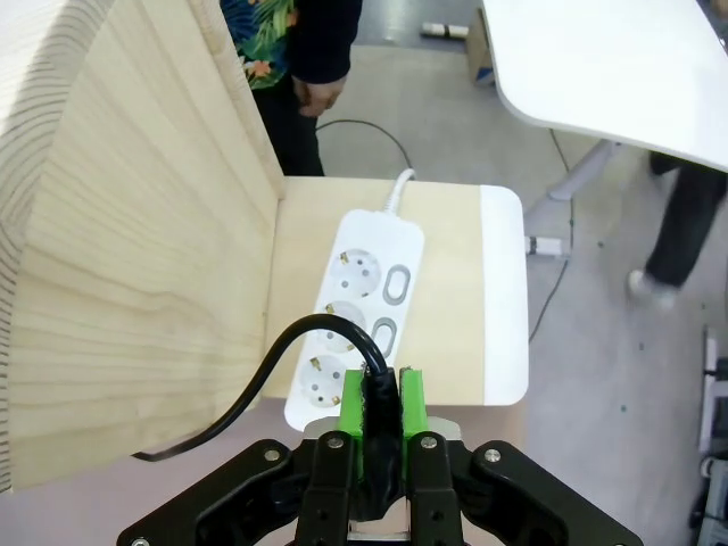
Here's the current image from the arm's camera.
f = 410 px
the spot at pixel x=505, y=398 distance to camera:
33.0 cm
the spot at pixel x=465, y=176 vs the spot at pixel x=214, y=171 closest:
the spot at pixel x=214, y=171
point-to-point distance the spot at pixel x=211, y=380–the spot at pixel x=214, y=171:
11.2 cm
the spot at pixel x=503, y=253 camera distance:
35.5 cm
